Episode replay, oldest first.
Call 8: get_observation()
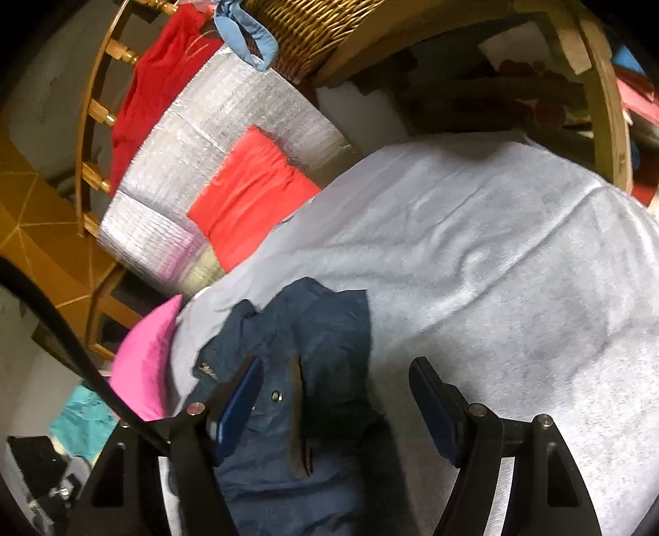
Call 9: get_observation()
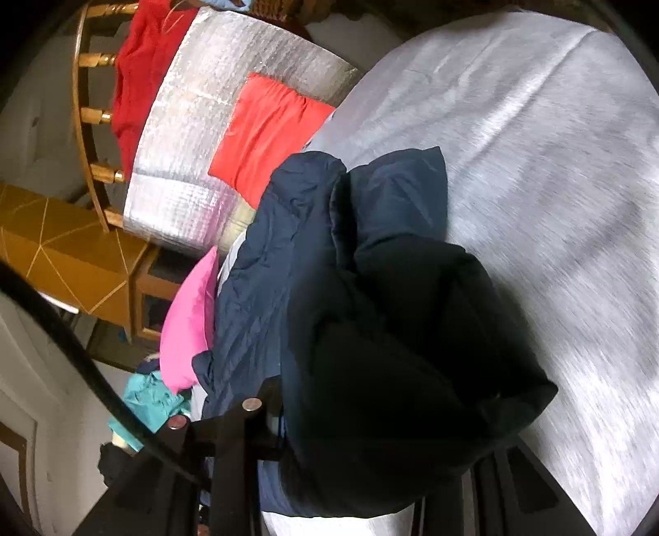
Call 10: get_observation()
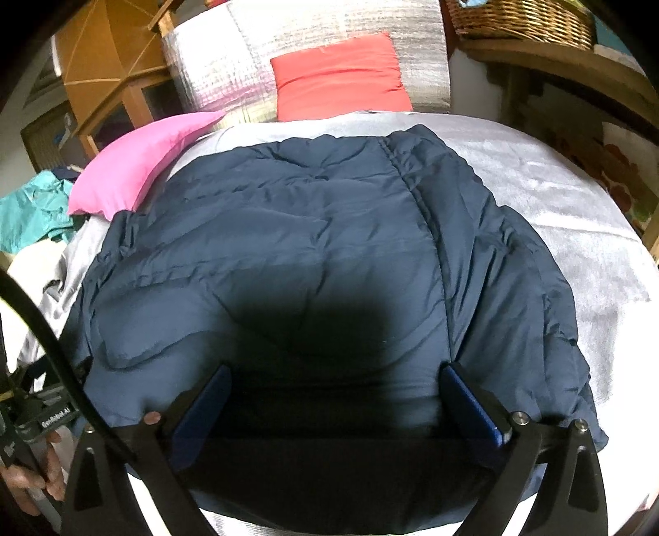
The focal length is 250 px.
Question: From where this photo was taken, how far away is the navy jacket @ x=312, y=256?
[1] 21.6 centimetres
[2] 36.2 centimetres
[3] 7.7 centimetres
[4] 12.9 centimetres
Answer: 4

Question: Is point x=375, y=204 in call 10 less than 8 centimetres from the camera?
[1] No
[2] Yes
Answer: 1

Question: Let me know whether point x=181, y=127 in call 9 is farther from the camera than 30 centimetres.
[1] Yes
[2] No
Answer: 1

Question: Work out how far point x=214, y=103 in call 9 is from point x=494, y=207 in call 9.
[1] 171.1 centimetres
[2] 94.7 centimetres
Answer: 2

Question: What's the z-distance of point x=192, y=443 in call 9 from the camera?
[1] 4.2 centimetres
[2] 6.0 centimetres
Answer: 2

